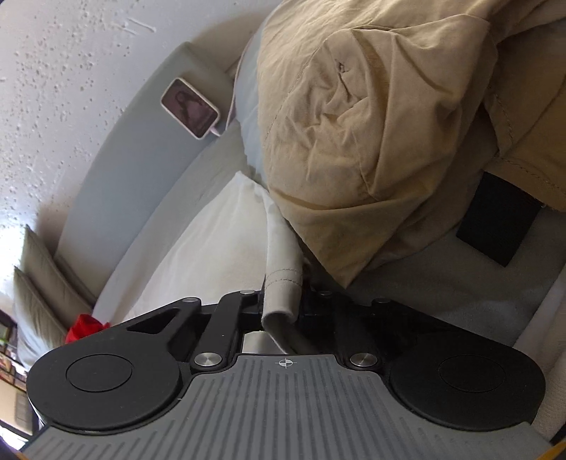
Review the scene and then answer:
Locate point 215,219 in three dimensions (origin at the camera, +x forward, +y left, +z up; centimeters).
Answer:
(26.7, 7.7, 0.6)

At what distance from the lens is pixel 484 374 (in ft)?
0.14

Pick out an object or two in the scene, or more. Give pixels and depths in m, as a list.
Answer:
- tan garment (371, 142): 0.070 m

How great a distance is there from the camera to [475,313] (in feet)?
0.28

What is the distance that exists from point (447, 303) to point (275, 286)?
0.247 ft

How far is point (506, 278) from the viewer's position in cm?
8.2

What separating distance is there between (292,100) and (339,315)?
7.9 cm

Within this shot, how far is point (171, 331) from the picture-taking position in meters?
0.07

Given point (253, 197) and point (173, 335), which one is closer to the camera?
point (173, 335)

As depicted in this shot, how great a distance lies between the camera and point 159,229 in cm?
46.3

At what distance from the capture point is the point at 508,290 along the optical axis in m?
0.08

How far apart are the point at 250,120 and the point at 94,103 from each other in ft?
2.06

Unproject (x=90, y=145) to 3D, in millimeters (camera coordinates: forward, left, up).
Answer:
(636, 638, 254)

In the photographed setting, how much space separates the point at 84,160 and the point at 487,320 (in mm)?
986

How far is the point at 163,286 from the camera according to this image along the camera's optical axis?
0.28 m

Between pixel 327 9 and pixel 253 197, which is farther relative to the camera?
pixel 253 197

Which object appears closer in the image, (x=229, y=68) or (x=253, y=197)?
(x=253, y=197)

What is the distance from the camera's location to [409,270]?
11.4 centimetres
